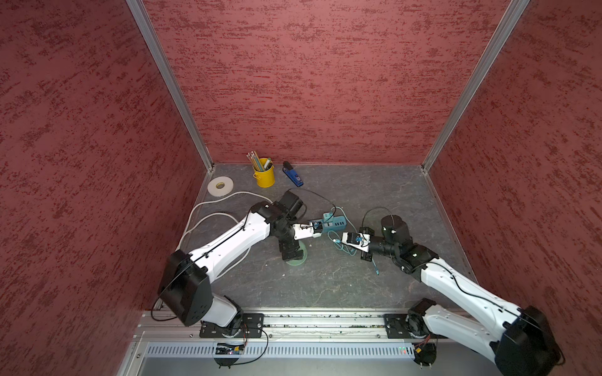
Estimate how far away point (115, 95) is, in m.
0.657
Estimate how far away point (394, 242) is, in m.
0.631
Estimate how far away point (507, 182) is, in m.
0.770
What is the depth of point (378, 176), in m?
1.184
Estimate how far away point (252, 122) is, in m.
1.058
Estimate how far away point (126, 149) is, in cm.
70.1
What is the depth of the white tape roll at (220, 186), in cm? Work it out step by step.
Real span: about 13.1 cm
Edges: (207, 186), (233, 186)
Span in the image = 233 - 207 = 26 px
Focal length: about 230 px
Depth = focal length * real span / span in the image = 230 * 13.1 / 26 = 115.9 cm
